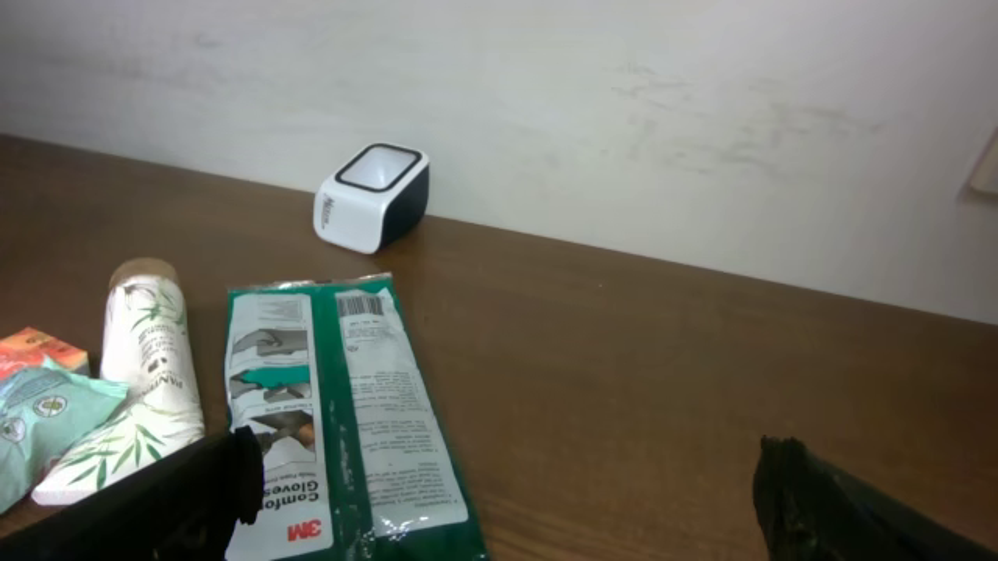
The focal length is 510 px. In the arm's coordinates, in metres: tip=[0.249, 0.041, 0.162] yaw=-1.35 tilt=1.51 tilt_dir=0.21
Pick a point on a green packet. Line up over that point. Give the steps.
Green packet: pixel (365, 493)
Going straight down, the gripper lands: below the picture
Gap right in the picture ~ -0.055 m
Gap up in the picture ~ 0.116 m
Picture right, in the arm's axes = (cos(yaw), sin(yaw)) = (cos(-1.35), sin(-1.35)) = (0.219, -0.976)
Picture up, in the arm's axes = (-sin(yaw), cos(yaw)) = (0.976, 0.219)
Move = gap right * picture right + gap up * picture up = -0.055 * (0.219, -0.976) + 0.116 * (0.976, 0.219) = (0.101, 0.079) m
Target = tip + move = (0.249, 0.041) + (0.101, 0.079) = (0.350, 0.120) m
Length of the move = sqrt(0.101**2 + 0.079**2) = 0.128 m
Already lined up (within 0.02 m)? 0.128 >= 0.02, so no
